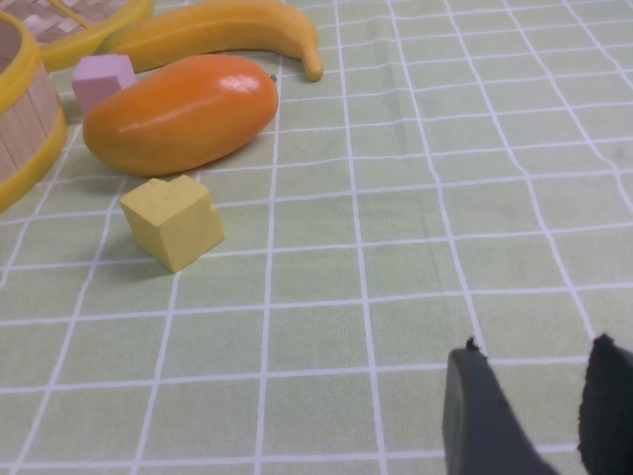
Edge to edge, how wide is the yellow cube?
=> about 5.0 cm
